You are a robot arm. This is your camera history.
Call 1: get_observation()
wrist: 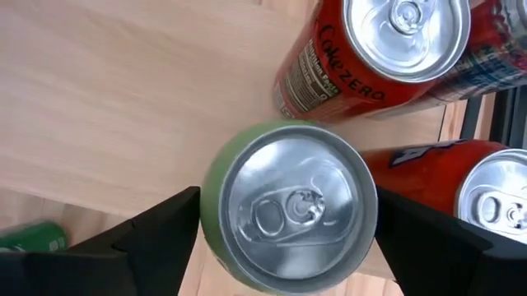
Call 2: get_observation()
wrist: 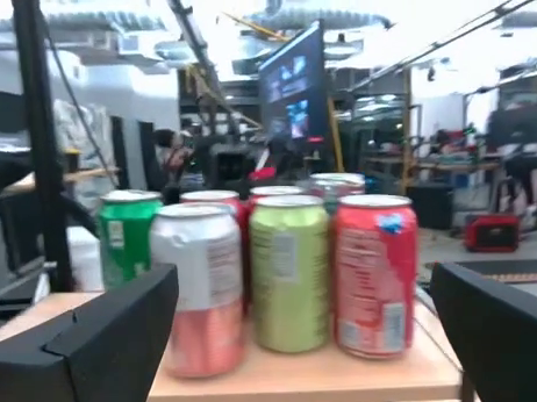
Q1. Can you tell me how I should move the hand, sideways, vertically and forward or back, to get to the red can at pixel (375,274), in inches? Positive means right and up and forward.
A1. (2.6, -3.4, 5.9)

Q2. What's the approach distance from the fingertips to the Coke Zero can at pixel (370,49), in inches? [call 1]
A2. 0.9

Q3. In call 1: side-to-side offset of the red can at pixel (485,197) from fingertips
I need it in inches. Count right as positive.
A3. 3.4

